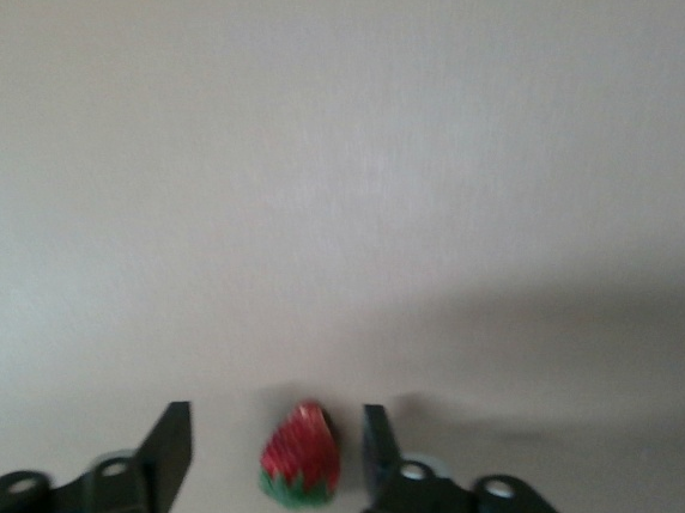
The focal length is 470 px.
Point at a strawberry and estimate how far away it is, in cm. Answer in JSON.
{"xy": [299, 458], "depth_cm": 17.6}
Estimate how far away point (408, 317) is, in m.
0.18
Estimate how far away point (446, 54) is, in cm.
16.8
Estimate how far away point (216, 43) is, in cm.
20.4
